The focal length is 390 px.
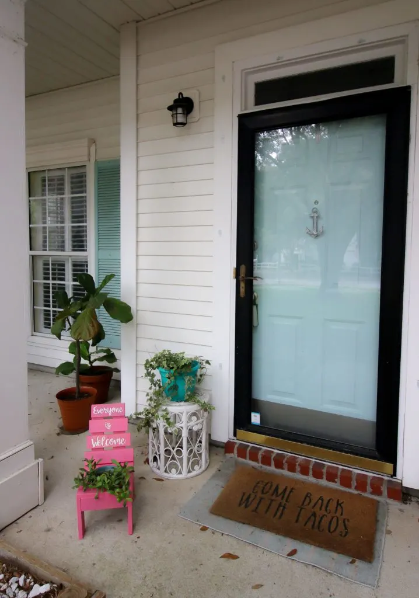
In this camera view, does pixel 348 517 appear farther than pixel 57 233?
No

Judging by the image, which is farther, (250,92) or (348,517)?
(250,92)

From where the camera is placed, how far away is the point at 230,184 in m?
2.58

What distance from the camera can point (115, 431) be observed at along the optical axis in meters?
2.01

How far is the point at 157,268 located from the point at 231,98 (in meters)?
1.27

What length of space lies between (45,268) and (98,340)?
180 cm

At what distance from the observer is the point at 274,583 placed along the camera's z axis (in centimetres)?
162

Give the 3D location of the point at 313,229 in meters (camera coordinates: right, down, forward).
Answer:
(0.65, -0.43, 2.44)

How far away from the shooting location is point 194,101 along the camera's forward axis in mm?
2695

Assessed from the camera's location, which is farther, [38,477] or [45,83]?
[45,83]

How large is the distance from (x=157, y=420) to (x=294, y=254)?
4.40 ft

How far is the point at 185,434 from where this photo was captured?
92.4 inches

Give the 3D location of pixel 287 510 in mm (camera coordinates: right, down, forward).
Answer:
(412, 1118, 2061)

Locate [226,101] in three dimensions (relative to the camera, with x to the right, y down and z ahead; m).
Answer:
(0.11, -1.30, 2.57)

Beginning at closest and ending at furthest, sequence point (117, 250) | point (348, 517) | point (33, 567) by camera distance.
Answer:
1. point (33, 567)
2. point (348, 517)
3. point (117, 250)

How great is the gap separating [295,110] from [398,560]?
7.93 feet

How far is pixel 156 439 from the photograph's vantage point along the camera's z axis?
8.03 ft

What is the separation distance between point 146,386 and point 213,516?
121 cm

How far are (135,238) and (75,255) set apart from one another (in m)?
1.45

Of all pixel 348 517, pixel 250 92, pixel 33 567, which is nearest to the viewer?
pixel 33 567

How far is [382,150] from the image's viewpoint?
7.34 feet

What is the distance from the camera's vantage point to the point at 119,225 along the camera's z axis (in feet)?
12.6

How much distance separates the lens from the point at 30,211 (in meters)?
4.48
